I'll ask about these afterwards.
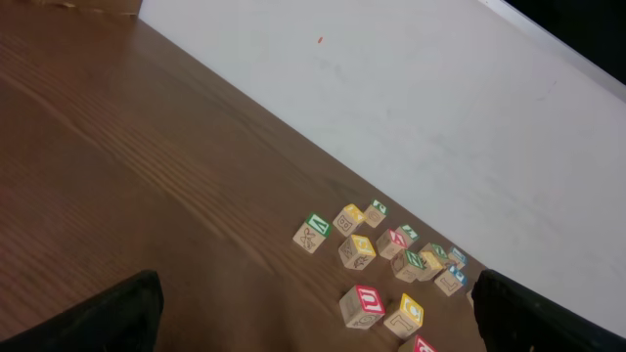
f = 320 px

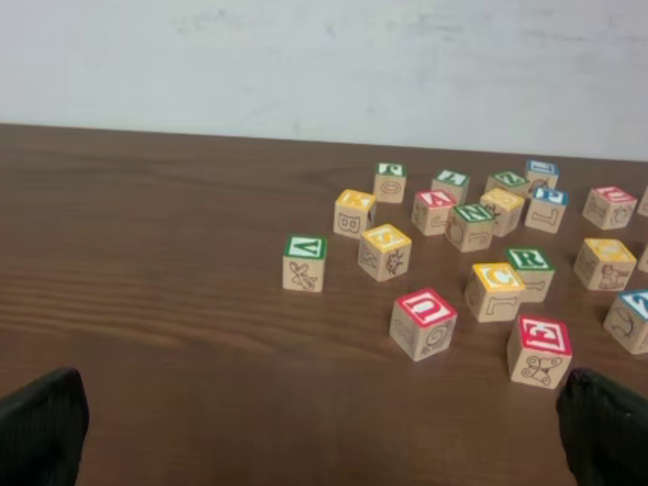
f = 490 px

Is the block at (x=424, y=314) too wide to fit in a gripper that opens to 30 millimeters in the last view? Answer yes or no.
Yes.

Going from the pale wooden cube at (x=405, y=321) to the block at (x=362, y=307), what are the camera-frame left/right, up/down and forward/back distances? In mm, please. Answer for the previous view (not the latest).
Left: 51 millimeters; up: 27 millimeters; back: 29 millimeters.

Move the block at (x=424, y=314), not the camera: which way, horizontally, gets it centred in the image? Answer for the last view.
Left.

